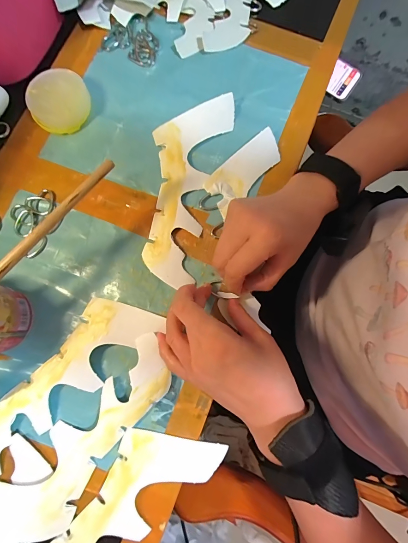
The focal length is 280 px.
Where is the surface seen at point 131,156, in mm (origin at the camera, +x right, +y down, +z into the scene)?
(-82, -130, 320)

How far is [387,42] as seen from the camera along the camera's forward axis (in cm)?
91.1

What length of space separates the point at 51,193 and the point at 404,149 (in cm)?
36.1

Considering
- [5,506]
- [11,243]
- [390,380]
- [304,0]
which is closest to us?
[390,380]

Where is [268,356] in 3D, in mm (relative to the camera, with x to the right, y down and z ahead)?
(53, 69, 232)

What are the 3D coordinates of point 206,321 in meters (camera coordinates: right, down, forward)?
(0.002, 0.040, 0.224)

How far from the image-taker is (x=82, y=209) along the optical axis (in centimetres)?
31.0

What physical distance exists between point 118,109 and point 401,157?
0.31m

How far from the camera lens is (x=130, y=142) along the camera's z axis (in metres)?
0.32

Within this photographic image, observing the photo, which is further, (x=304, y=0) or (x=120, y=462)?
(x=304, y=0)

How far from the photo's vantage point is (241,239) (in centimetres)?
24.6

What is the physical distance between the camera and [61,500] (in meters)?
0.25

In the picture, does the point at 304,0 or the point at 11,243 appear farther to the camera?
the point at 304,0

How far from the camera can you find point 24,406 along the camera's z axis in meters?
0.26

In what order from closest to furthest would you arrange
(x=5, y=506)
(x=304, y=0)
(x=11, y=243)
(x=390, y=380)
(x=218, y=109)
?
(x=390, y=380), (x=5, y=506), (x=11, y=243), (x=218, y=109), (x=304, y=0)

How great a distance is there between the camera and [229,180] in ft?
1.05

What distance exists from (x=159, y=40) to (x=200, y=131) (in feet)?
0.45

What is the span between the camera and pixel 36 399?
0.858 feet

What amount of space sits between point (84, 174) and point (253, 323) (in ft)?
0.80

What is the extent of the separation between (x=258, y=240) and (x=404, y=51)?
1.13 metres

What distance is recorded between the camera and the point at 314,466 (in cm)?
21.3

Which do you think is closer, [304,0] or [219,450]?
[219,450]

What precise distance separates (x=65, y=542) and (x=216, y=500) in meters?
0.17
